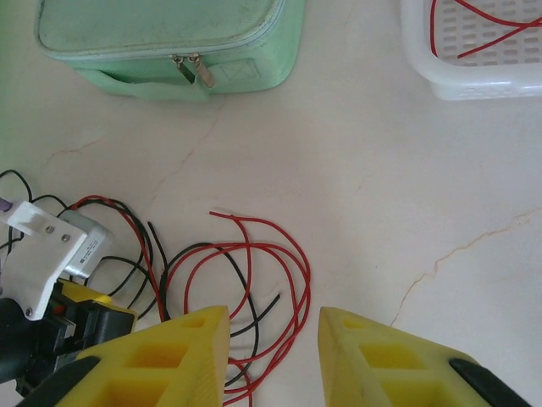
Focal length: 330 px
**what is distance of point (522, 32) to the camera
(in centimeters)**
It's about 28.8 centimeters away.

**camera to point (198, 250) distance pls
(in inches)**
I'd say 13.2 inches.

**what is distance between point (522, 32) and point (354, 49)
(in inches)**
Best guess: 5.6 inches.

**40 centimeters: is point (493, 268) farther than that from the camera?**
No

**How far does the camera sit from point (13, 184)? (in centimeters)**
41.6 centimeters.

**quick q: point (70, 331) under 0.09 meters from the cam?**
No

